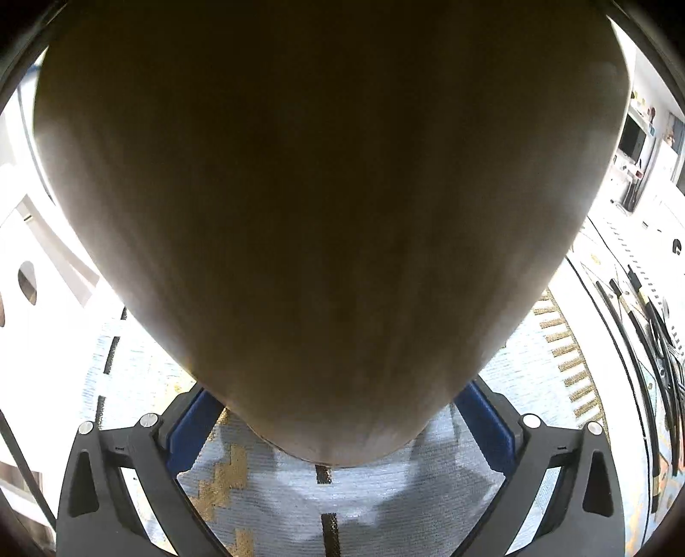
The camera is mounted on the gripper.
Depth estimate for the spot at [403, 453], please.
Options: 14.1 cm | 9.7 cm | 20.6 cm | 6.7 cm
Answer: 9.7 cm
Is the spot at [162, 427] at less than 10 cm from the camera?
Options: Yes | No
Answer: Yes
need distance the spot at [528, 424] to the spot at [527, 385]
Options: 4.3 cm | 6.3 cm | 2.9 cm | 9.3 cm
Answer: 6.3 cm
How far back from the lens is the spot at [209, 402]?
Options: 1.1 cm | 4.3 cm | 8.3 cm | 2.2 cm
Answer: 8.3 cm
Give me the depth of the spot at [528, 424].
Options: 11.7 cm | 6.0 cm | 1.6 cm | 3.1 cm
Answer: 6.0 cm
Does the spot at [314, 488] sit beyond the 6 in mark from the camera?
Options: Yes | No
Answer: No
